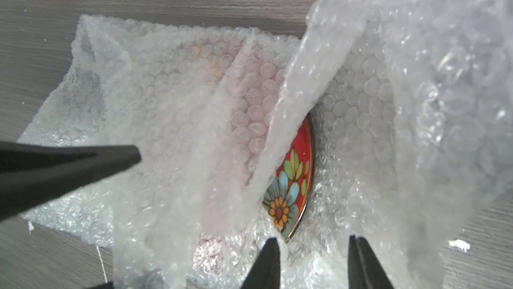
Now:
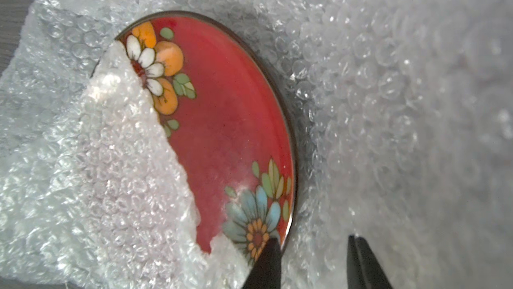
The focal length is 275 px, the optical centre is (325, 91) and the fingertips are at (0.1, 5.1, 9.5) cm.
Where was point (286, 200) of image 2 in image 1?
[304, 179]
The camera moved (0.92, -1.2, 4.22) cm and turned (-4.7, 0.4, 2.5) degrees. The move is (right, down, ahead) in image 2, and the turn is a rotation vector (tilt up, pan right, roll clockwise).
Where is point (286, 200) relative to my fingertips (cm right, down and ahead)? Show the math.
Match in image 1: (304, 179)
Lens distortion: small
Corrected for the turn = (304, 179) rotated by (4.7, -0.4, -2.5) degrees = (306, 156)
Disparity in y = 156 - 200 = -44 px
Pixels from centre = 156 - 91 = 65 px
Depth = (focal length · move down - pixels from centre · move ahead) / disparity = (275 · (-1.2) - 65 · 4.22) / (-44) = (-330 - 274.3) / (-44) = -604.3 / (-44) = 13.7 cm
Right of the camera ≈ -2.0 cm
Down from the camera ≈ 5.0 cm
Offset = (right, down, depth) - fingertips = (-2.0, 5.0, 13.7) - (0.1, 5.1, 9.5) = (-2.1, -0.1, 4.2) cm
Would the fingertips close on that exact spot? no
